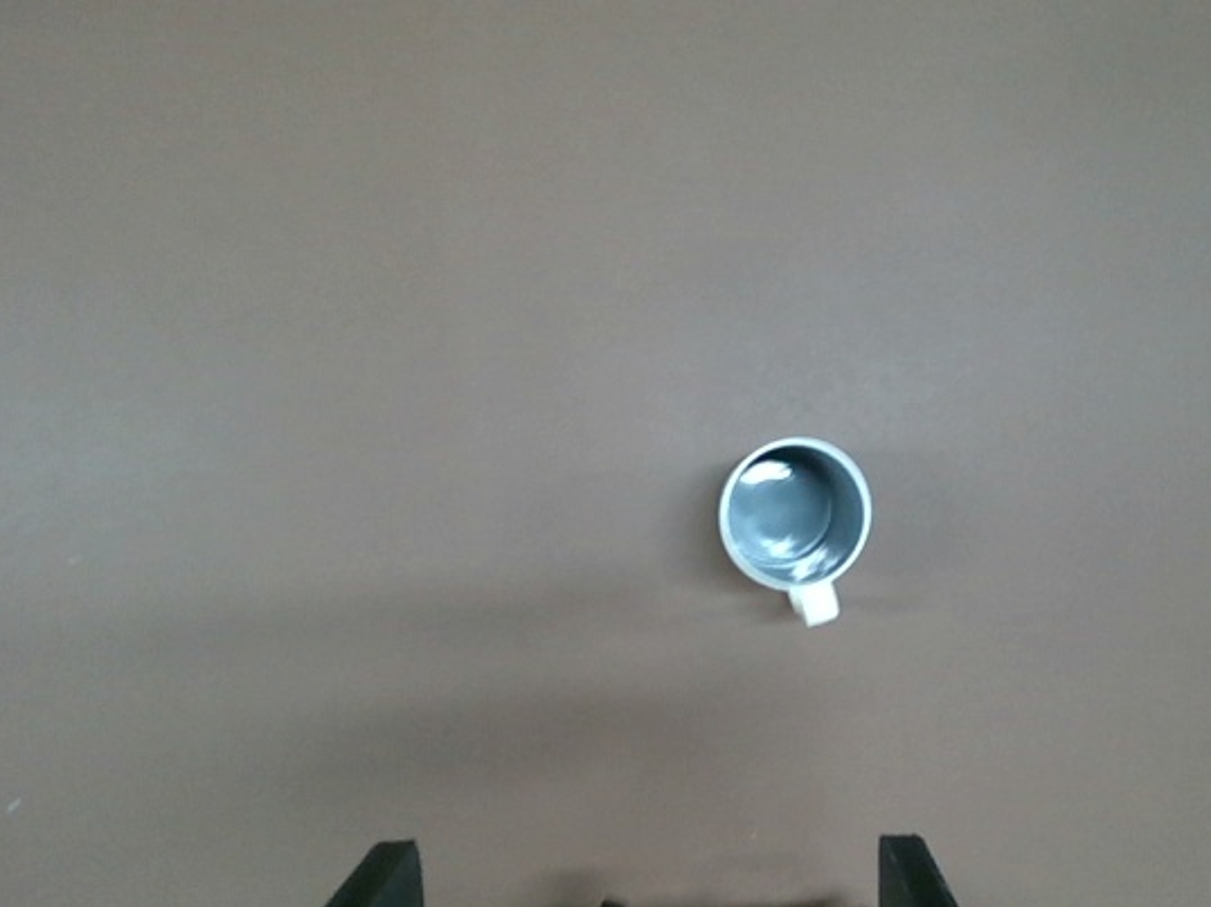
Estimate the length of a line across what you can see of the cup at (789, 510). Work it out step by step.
Real size ~ 9.6 cm
Edge pixels: (734, 469), (855, 559)
Size in pixels = sqrt((855 - 734)**2 + (559 - 469)**2) = 151 px
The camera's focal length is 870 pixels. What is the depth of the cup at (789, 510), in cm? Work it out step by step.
Depth = focal length * real size / size in pixels = 870 * 9.6 / 151 = 55.3 cm
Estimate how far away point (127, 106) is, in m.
0.542
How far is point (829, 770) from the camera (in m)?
0.589
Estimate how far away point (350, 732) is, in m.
0.580
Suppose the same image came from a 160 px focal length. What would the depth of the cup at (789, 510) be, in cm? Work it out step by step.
Depth = focal length * real size / size in pixels = 160 * 9.6 / 151 = 10.2 cm
